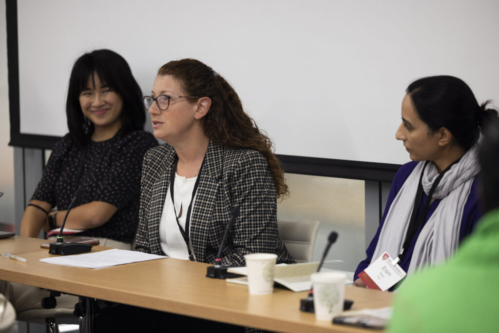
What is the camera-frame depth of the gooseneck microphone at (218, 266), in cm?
523.4
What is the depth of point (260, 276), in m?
5.04
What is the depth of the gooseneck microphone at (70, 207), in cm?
564.9
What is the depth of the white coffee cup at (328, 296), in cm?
482.6
